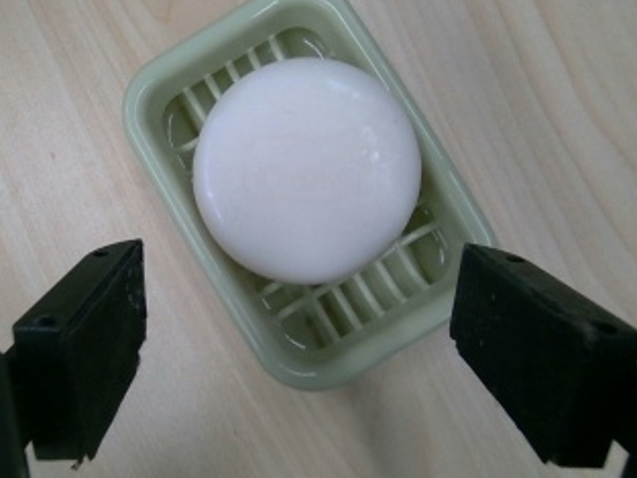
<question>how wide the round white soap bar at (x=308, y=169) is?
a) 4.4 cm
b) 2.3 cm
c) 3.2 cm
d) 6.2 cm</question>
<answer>d</answer>
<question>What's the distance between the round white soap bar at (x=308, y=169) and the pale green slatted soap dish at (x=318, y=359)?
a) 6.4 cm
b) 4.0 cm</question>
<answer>a</answer>
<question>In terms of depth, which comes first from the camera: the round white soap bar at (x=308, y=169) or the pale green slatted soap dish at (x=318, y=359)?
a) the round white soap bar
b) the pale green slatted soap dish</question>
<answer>a</answer>
